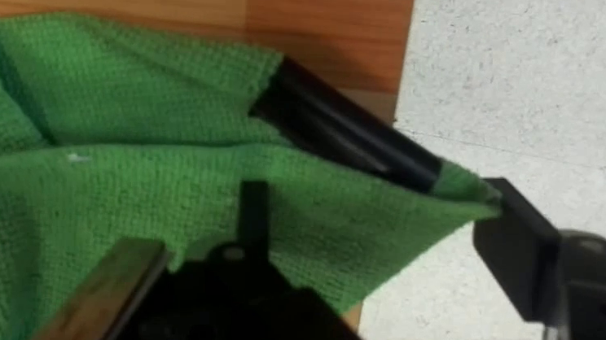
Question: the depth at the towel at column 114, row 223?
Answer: About 6.3 inches.

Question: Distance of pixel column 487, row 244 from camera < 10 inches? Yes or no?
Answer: Yes.

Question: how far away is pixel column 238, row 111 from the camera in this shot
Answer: About 5.9 inches.

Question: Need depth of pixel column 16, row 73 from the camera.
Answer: About 6.0 inches.

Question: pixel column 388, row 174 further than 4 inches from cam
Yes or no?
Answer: Yes.

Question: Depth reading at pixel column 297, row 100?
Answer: About 5.7 inches.

